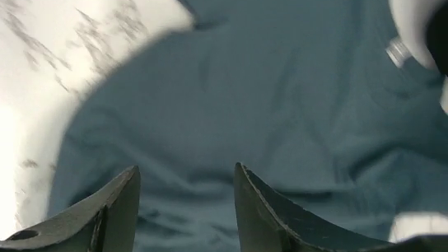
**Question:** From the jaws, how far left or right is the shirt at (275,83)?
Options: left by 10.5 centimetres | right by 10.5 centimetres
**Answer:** right by 10.5 centimetres

